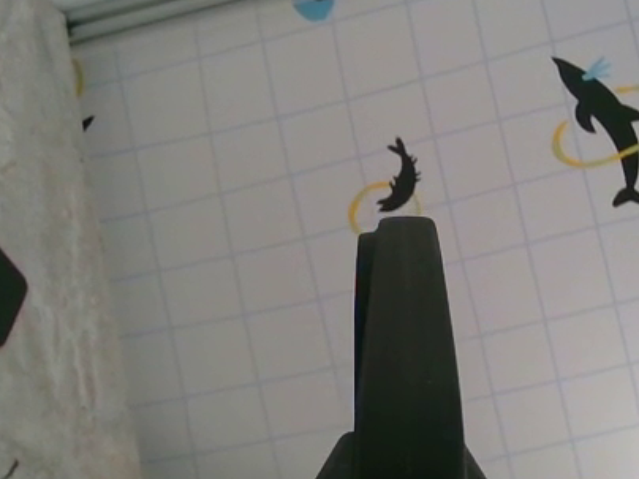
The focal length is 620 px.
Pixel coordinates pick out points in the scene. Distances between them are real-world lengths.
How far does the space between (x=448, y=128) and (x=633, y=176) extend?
21.0 centimetres

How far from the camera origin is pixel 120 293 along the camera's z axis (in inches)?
29.13

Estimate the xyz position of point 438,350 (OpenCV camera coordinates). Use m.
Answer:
(0.015, 0.014, 0.077)

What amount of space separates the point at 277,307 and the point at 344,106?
23.9 cm

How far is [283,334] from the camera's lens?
702mm

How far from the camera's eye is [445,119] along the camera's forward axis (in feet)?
2.25

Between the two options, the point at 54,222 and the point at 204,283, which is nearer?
the point at 54,222

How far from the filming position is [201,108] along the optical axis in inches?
29.16

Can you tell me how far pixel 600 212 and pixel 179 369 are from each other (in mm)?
501

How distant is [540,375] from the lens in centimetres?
64.7

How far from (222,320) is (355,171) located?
0.738 feet

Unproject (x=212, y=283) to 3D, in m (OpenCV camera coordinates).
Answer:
(-0.119, 0.050, 0.721)

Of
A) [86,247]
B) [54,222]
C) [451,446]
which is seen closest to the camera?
[451,446]

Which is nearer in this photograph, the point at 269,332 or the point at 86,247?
the point at 86,247

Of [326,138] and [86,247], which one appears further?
[326,138]

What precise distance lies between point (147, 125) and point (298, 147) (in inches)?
7.12

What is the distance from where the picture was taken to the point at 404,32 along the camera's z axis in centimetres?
70.3

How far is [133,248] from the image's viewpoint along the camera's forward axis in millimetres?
742

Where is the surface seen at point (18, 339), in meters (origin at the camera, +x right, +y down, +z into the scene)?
(-0.235, 0.079, 0.513)

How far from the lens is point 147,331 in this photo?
2.398 feet

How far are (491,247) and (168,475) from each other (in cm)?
44.3

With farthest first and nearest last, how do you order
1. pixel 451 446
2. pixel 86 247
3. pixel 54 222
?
pixel 86 247 > pixel 54 222 > pixel 451 446

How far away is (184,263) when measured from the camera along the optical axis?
730mm
